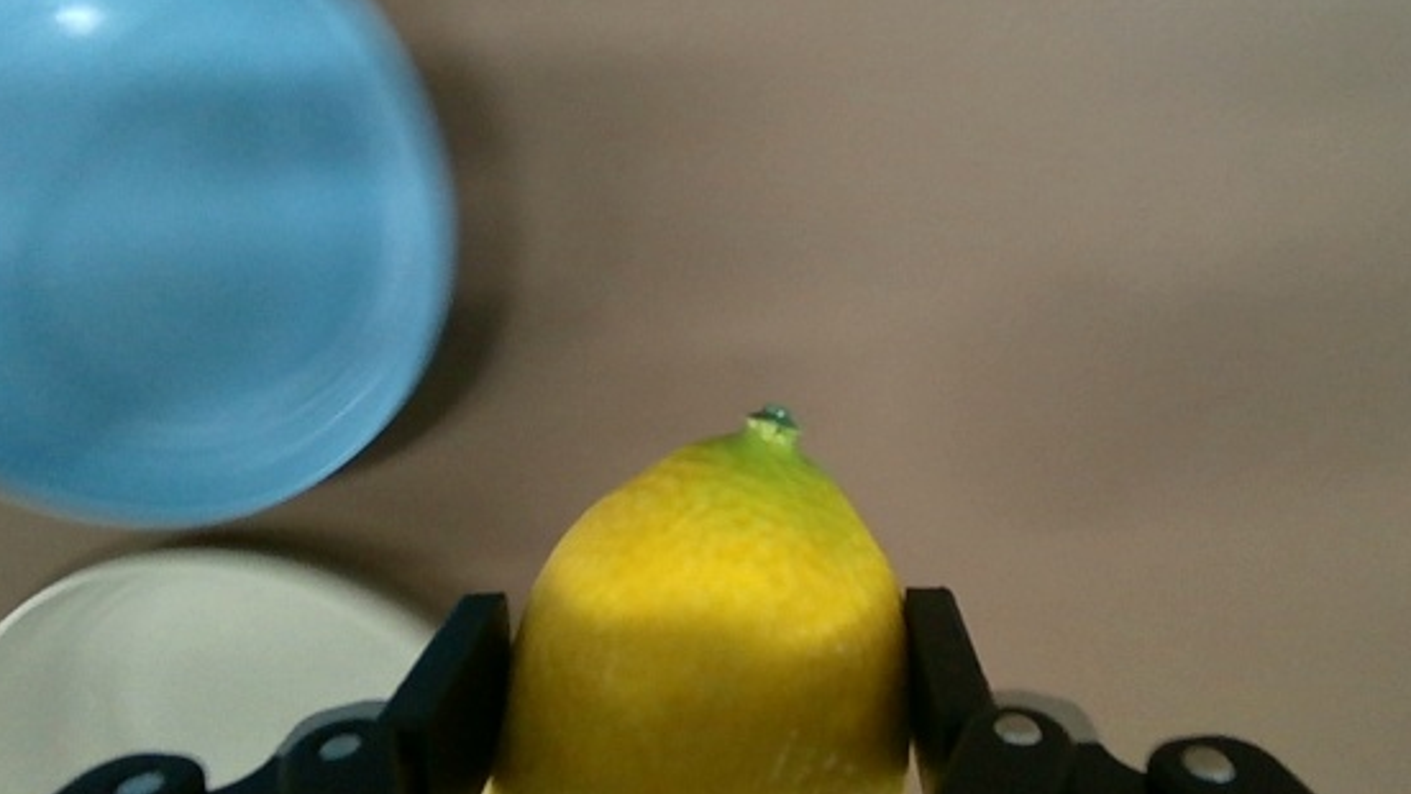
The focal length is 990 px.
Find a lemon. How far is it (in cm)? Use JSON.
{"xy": [705, 721], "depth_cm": 12.3}
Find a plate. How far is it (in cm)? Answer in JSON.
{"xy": [198, 195], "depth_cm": 28.8}
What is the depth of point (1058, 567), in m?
0.329
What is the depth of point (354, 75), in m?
0.268
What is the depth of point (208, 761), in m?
0.353
